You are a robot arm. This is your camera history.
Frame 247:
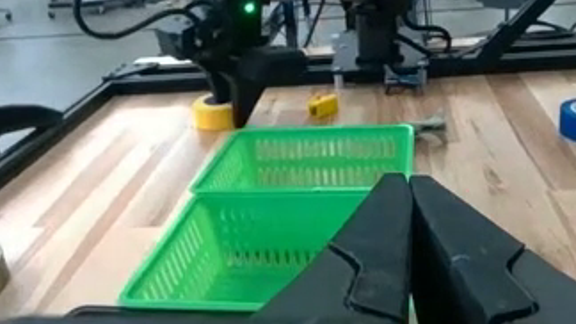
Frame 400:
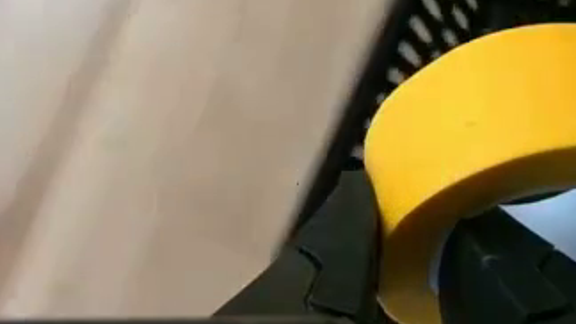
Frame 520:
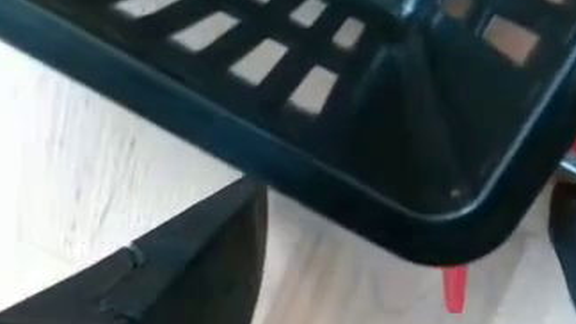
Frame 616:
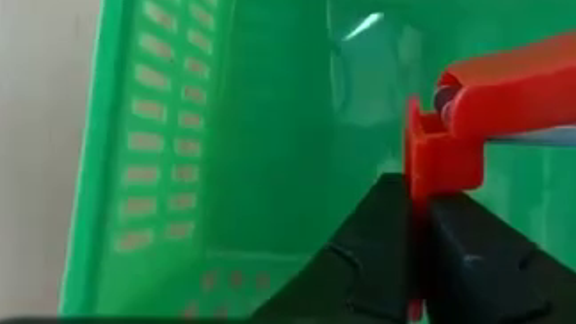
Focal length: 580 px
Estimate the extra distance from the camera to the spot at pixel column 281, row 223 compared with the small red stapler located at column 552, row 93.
Around 0.08 m.

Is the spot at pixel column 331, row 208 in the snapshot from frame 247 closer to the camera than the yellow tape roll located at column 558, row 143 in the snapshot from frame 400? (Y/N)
N.

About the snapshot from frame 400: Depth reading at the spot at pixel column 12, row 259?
Around 0.22 m.

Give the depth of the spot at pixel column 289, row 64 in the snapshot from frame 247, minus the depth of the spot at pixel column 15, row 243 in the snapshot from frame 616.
0.41 m.

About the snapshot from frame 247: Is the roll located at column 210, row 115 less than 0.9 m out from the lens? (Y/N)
Y.

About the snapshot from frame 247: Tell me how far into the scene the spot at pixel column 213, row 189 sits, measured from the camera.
Around 0.41 m.

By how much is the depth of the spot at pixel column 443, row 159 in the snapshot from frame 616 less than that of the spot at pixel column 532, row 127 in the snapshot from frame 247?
0.46 m.

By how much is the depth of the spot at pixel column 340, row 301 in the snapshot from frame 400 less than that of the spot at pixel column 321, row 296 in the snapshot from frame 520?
0.05 m.

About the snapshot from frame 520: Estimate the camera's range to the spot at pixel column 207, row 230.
Around 0.08 m.

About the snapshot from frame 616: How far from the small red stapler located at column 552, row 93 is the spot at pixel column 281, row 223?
Around 0.10 m.

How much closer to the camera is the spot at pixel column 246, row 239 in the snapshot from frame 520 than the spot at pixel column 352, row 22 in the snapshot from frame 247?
0.68 m.

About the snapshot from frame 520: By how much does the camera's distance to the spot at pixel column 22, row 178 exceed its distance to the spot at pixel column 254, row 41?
Around 0.06 m.

